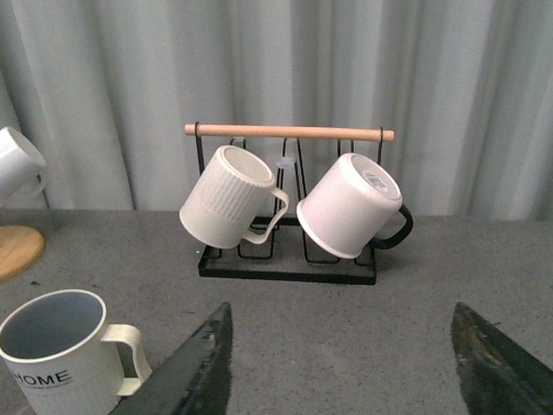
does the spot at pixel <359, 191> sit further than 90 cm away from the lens No
